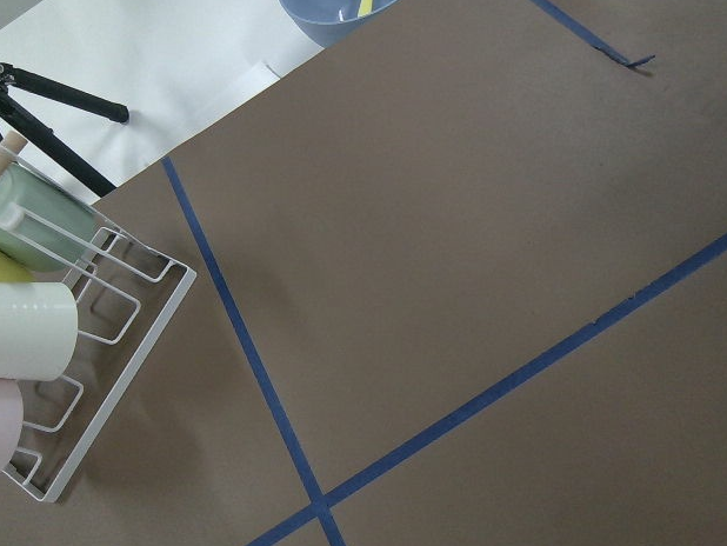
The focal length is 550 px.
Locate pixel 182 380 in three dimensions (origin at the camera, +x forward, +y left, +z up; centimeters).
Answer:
(46.6, 15.4, -9.2)

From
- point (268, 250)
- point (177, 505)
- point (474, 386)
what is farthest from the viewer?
point (268, 250)

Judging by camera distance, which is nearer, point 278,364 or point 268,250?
point 278,364

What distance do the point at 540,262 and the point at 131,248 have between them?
387mm

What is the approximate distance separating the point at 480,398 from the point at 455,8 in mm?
392

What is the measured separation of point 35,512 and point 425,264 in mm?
385

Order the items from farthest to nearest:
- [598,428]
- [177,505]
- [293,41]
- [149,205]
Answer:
[293,41], [149,205], [177,505], [598,428]

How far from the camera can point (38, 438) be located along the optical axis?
1.587ft

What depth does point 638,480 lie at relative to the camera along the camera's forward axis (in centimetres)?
33.9

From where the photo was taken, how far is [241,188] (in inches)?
21.14

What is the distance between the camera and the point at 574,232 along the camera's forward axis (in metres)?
0.42

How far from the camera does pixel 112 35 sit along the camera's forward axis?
2.956 ft

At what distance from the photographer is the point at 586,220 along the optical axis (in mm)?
420

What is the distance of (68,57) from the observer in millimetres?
915

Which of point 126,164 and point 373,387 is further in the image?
point 126,164

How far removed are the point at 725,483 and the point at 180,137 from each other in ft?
2.31

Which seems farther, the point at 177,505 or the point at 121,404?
the point at 121,404

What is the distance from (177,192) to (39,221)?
0.536ft

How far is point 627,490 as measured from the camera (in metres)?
0.34

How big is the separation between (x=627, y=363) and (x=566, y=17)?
329mm

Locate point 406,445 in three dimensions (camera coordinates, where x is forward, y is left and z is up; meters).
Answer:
(0.390, -0.031, -0.123)

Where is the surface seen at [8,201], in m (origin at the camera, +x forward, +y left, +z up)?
(0.391, 0.254, 0.051)

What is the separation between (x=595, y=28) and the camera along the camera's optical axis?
1.613ft
